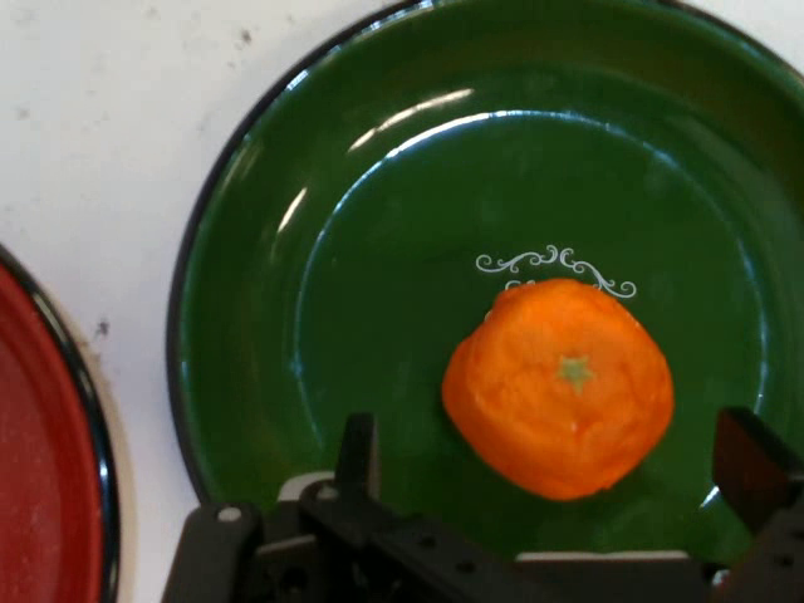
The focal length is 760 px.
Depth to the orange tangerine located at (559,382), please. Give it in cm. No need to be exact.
It's 20 cm away.
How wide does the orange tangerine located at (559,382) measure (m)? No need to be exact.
0.06 m wide.
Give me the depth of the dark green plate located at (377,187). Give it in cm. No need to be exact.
26 cm or so.
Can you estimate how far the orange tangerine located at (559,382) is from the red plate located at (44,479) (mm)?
roughly 162 mm
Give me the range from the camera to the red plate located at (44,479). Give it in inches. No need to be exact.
9 in, roughly.
